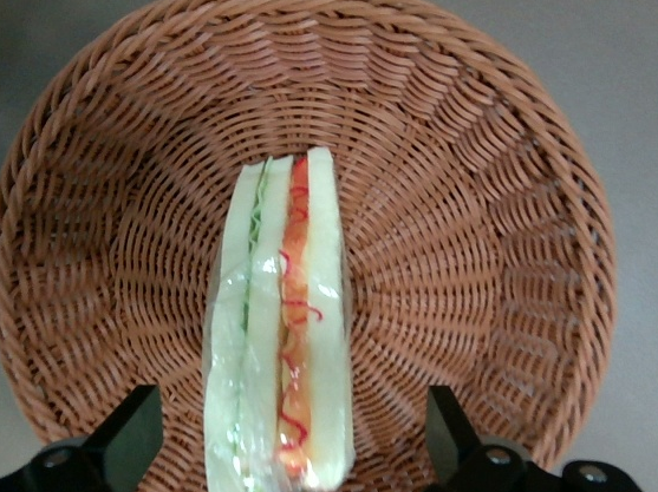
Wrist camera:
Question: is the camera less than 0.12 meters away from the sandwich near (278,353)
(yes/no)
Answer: no

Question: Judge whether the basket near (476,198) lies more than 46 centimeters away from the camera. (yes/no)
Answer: no

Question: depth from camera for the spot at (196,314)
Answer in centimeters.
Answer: 26 centimeters

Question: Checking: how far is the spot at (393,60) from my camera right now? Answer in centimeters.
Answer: 21 centimeters

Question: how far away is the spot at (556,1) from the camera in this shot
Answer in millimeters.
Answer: 236 millimeters

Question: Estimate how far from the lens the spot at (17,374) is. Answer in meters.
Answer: 0.22 meters

